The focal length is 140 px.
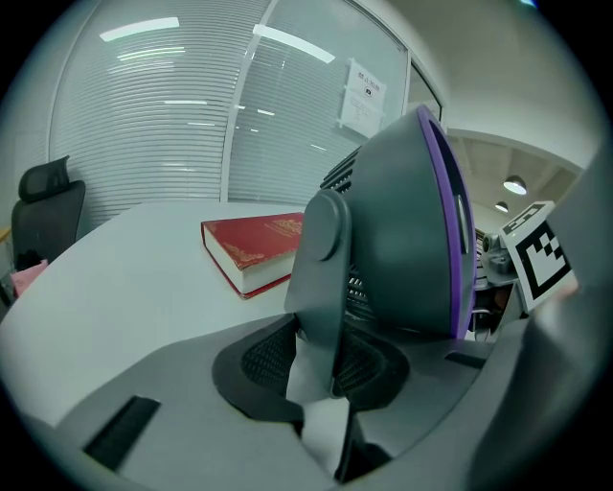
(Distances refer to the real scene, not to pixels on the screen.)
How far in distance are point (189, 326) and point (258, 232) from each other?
169 mm

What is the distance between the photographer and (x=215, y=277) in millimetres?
188

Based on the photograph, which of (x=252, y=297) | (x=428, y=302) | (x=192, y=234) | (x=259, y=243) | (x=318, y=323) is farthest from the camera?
(x=192, y=234)

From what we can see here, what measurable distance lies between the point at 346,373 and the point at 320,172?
850mm

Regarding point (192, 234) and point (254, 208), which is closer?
point (192, 234)

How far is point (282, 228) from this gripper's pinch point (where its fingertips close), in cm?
19.9

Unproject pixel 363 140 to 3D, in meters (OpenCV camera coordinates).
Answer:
(0.365, -0.673, 0.779)

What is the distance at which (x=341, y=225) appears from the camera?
0.084 meters

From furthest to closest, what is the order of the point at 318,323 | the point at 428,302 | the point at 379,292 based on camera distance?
the point at 318,323
the point at 379,292
the point at 428,302

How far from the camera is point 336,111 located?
627 mm

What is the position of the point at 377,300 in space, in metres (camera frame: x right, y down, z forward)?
(0.040, 0.032, 0.075)

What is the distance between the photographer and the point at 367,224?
3.02 inches

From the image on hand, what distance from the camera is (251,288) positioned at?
17.1 cm

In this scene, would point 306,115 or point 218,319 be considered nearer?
point 218,319

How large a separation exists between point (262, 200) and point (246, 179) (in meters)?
0.131

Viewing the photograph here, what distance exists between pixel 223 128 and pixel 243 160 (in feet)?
0.551

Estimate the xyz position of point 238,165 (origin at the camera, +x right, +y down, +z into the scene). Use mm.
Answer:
(-310, -360, 571)

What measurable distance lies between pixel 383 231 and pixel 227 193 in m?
0.697

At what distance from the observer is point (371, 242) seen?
0.245ft

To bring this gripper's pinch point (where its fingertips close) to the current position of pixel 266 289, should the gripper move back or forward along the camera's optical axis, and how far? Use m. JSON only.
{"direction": "forward", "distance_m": 0.079}

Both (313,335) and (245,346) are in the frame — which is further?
(313,335)

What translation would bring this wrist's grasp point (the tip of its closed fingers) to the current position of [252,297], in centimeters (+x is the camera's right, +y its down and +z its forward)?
(-7.8, 1.4, 6.4)

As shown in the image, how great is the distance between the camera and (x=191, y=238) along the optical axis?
0.268 meters

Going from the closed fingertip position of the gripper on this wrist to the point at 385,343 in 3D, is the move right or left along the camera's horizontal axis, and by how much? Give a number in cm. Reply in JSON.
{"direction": "right", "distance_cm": 3.3}

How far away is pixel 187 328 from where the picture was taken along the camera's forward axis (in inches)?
4.36

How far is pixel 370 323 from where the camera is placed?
8.2 cm

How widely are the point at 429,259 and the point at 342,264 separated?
45 mm
